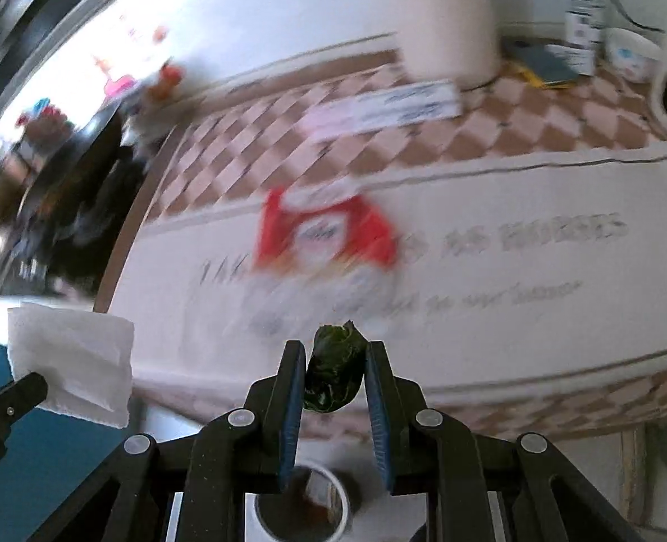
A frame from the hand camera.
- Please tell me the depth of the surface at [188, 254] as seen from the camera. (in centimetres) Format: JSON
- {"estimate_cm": 40.4}
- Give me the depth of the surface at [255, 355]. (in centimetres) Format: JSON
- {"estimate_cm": 30.4}
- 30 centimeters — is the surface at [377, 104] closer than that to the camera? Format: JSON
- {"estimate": false}
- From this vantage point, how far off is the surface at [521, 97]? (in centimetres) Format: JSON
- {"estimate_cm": 37.0}
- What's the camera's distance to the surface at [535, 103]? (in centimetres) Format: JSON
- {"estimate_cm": 35.7}
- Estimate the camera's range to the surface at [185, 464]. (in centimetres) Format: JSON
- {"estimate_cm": 6.3}
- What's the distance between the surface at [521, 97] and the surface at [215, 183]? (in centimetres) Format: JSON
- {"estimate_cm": 45.0}
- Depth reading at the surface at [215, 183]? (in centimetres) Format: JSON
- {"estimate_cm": 46.3}
